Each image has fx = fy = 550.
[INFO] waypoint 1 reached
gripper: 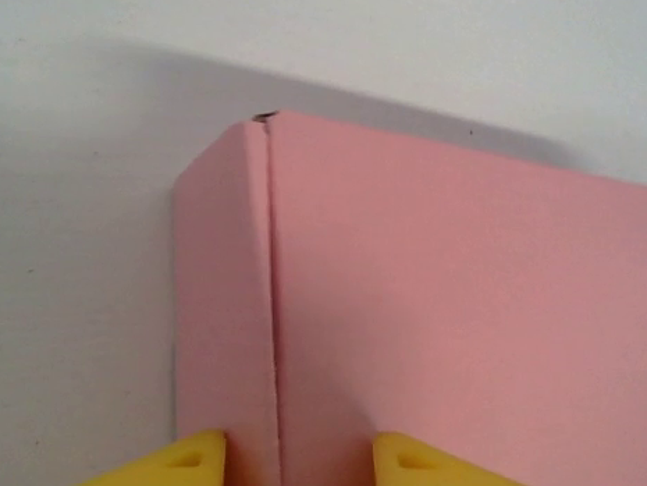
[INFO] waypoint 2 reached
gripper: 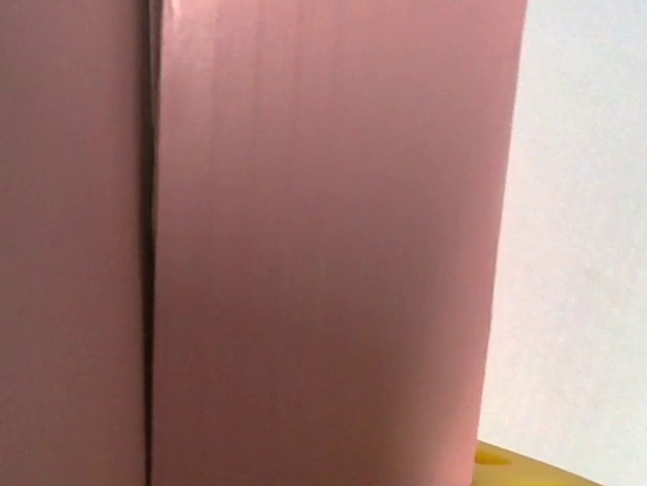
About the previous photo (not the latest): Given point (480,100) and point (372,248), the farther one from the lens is point (480,100).
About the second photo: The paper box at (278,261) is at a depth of 5.6 centimetres.
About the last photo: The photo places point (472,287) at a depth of 6.4 centimetres.
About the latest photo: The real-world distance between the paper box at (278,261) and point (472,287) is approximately 2.3 centimetres.
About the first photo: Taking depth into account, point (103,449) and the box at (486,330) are 7.9 centimetres apart.
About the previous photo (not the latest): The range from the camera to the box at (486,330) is 10.8 centimetres.
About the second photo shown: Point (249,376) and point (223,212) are 1.7 centimetres apart.
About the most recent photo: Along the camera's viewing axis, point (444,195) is 6.1 centimetres out.
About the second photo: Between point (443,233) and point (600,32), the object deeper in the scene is point (600,32).
